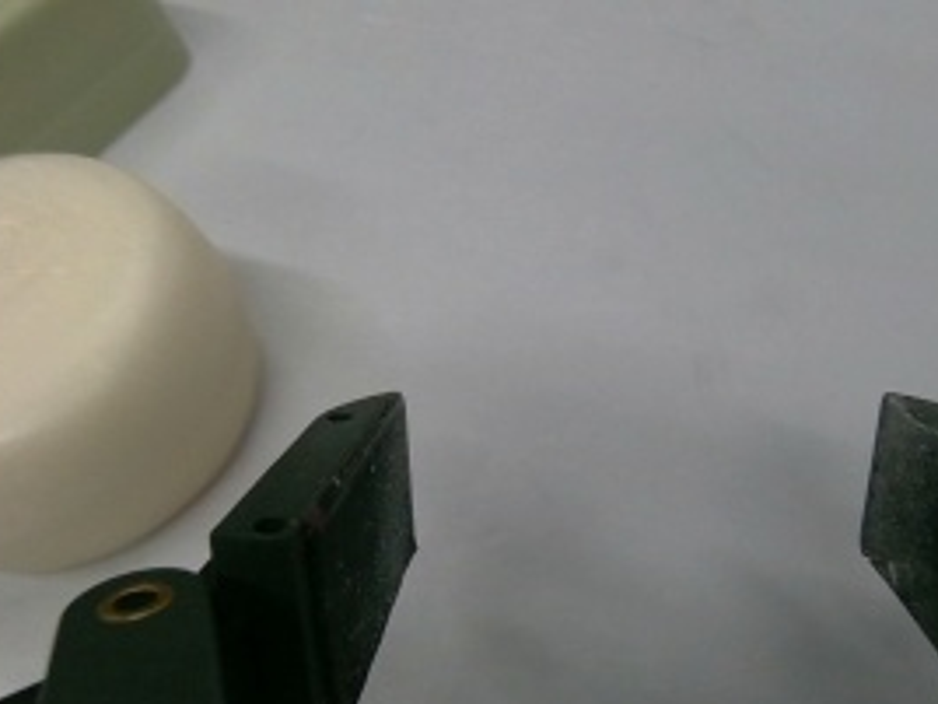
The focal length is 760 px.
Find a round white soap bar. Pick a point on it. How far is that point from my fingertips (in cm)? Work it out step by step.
Where the fingertips would meet: at (636, 464), depth ≈ 11.2 cm
Round white soap bar: at (50, 352), depth ≈ 10.4 cm
Forward = object depth − fingertip depth = 10.4 − 11.2 = -0.8 cm
Right of the fingertips ≈ -8.2 cm
Down from the fingertips ≈ -1.6 cm
Total distance = √(forward² + right² + down²) = √((-0.8)² + (-8.2)² + (-1.6)²) = 8.4 cm
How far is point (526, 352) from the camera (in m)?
0.145
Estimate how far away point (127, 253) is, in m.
0.113
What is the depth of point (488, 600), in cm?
12.0
